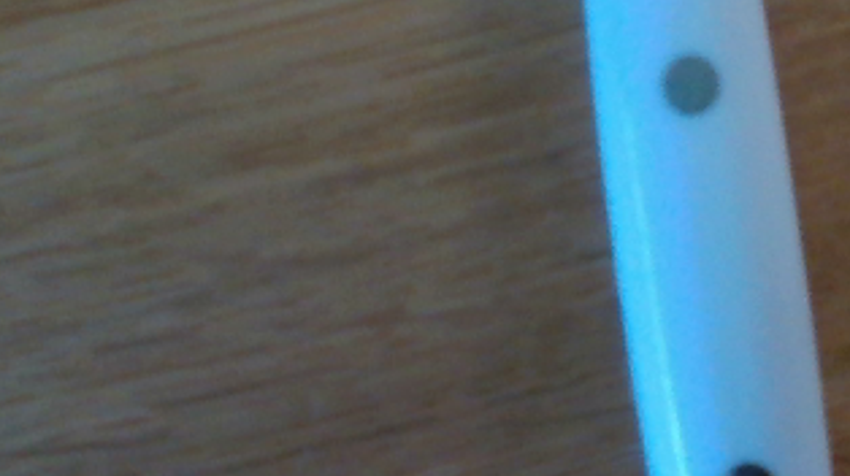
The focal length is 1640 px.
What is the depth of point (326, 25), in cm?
15.6
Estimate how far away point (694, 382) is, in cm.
13.8
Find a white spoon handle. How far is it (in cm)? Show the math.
Position in the image: (713, 358)
Edges: (624, 323), (806, 297)
Apparent span = sqrt((806 - 624)**2 + (323 - 297)**2) = 184 px
Actual span ~ 1.5 cm
Depth = focal length * actual span / apparent span = 1640 * 1.5 / 184 = 13.4 cm
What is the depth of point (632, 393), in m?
0.150
